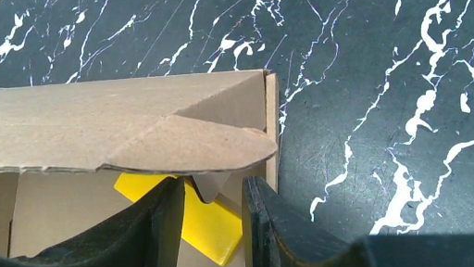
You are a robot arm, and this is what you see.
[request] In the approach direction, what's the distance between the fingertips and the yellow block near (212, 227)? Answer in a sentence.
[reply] The fingertips would come level with the yellow block near (212, 227) after a forward move of 1.4 centimetres.
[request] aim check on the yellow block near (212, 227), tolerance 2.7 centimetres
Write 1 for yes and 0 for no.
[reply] 0
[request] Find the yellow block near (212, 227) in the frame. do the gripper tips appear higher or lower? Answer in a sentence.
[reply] In the frame, the gripper tips appear higher than the yellow block near (212, 227).
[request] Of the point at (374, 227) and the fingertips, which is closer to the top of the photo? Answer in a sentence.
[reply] The fingertips are nearer the top of the photo than the point at (374, 227).
